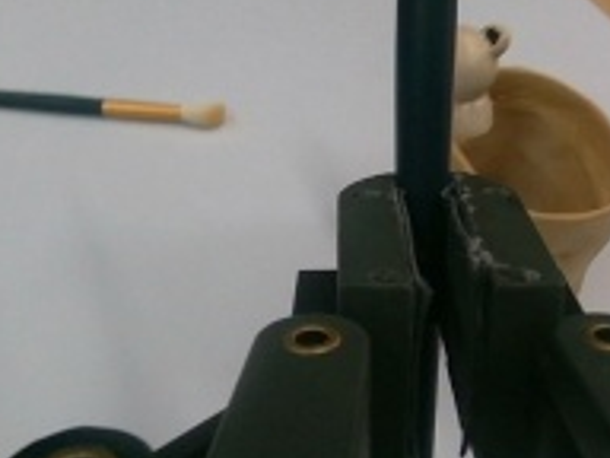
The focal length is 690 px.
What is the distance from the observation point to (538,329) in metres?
0.08

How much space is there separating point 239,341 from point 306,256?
4.9 centimetres

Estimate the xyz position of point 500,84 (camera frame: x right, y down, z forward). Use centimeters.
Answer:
(7.2, -5.3, 24.9)

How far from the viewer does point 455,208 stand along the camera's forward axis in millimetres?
99

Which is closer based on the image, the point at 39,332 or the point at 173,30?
the point at 39,332

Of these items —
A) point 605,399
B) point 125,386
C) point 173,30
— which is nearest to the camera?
point 605,399

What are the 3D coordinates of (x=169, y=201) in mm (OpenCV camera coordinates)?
(-56, -11, 301)

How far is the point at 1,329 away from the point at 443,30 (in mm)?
214

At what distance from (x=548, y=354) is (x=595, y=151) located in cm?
18.5

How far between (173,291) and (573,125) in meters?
0.16

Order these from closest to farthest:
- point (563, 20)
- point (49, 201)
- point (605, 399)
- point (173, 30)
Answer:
1. point (605, 399)
2. point (49, 201)
3. point (173, 30)
4. point (563, 20)

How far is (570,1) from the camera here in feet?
1.44

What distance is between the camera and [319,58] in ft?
1.24

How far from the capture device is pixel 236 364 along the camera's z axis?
0.820ft

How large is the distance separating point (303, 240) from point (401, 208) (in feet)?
0.63

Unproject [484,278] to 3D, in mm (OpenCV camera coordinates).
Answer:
(22, 6, 81)

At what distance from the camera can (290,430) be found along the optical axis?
6.1cm

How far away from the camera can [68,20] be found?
1.264ft

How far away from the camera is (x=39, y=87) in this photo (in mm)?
346

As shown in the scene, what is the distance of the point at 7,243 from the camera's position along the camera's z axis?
0.28 metres

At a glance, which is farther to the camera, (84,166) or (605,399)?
(84,166)

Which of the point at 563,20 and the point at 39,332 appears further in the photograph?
the point at 563,20

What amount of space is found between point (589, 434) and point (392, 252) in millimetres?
33
